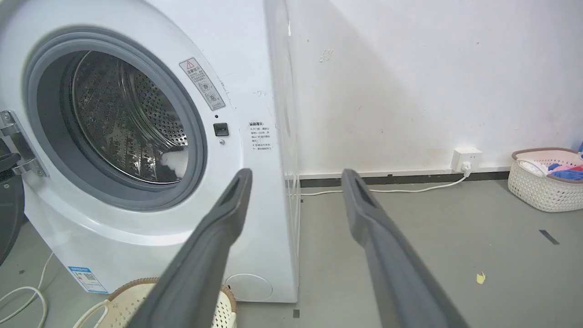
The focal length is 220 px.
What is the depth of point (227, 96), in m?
0.321
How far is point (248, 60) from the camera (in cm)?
29.7
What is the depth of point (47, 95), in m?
0.383
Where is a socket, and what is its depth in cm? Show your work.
Position in the image: (464, 154)
Endpoints: (452, 159), (481, 159)
Span in pixels = 481 − 452 = 29 px
Actual span ≈ 10.9 cm
Distance from the camera = focal length × actual span ÷ span in pixels = 220 × 10.9 ÷ 29 = 82.7 cm
